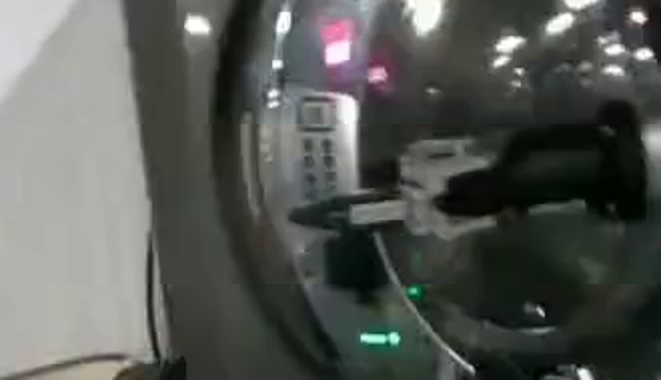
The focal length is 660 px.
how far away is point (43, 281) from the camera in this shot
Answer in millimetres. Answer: about 1092 millimetres
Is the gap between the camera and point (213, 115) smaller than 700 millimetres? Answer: yes
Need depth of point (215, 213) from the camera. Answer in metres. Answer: about 0.505 metres
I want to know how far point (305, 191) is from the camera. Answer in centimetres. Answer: about 49.4 centimetres
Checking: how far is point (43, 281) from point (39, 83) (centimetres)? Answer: about 33.2 centimetres
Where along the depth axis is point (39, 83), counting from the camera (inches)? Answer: about 42.7 inches
